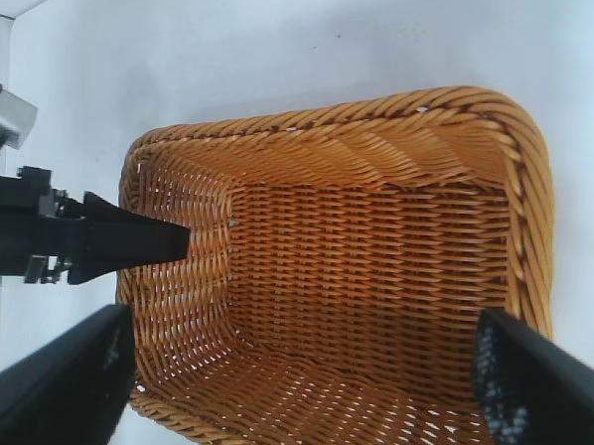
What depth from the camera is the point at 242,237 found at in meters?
0.40

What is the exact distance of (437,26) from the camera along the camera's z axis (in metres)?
0.30

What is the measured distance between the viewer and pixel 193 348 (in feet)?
1.28

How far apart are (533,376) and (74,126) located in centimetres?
56.0

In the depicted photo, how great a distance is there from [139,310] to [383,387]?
0.18 meters

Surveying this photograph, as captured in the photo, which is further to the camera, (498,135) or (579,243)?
(579,243)

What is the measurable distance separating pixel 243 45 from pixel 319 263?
18.7 cm

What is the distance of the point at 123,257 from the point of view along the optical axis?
0.909ft

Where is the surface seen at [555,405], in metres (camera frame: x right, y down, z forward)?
(0.045, 0.032, 0.089)

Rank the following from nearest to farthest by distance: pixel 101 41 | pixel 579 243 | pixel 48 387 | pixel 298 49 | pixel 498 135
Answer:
pixel 48 387, pixel 498 135, pixel 579 243, pixel 298 49, pixel 101 41

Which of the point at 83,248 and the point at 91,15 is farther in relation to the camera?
the point at 91,15

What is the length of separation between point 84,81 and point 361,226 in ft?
1.26

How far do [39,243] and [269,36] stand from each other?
0.747 ft

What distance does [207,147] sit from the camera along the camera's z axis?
31.3 centimetres

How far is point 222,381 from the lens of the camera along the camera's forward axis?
358mm

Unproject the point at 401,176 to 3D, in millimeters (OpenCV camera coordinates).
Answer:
(61, -27, 293)

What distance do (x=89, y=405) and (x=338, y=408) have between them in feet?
0.75

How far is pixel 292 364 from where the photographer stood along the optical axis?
35.5 cm

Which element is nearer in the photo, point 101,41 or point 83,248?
point 83,248

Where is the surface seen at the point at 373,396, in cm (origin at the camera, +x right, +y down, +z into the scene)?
(4.6, 10.5, 30.9)

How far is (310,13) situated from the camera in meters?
0.36

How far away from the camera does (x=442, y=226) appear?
0.29 metres

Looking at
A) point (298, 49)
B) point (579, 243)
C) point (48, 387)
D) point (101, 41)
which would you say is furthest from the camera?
point (101, 41)
